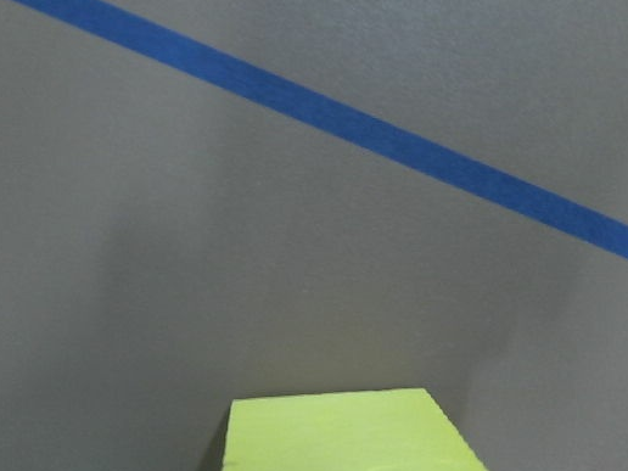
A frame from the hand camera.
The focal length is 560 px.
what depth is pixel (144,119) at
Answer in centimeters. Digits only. 17.1
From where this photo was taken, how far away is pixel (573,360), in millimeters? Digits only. 189
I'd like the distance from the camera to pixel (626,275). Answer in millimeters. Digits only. 188
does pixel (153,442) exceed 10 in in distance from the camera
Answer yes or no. no
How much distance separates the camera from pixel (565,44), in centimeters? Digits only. 17.8
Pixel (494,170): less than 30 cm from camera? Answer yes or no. yes
